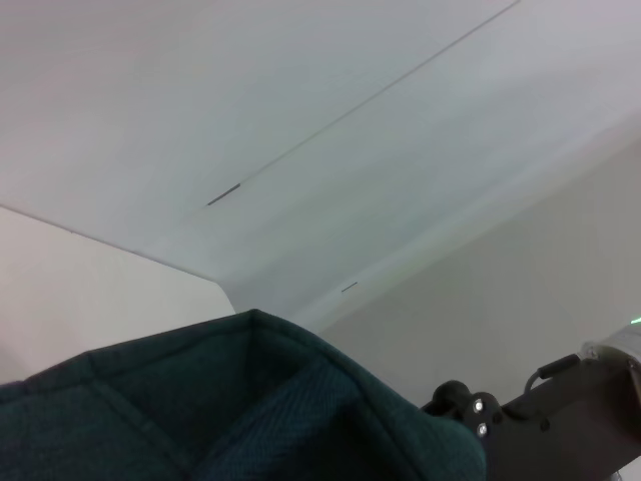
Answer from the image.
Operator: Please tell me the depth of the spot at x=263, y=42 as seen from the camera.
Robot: 479 millimeters or so.
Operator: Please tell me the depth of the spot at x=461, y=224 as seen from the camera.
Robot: 1322 millimeters or so.
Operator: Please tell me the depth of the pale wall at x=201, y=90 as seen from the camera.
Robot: 496 millimeters or so.
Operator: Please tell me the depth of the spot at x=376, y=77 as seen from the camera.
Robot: 606 millimeters or so.
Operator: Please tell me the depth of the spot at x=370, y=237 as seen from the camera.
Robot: 1080 millimeters or so.
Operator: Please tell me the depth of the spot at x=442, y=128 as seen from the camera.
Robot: 799 millimeters or so.
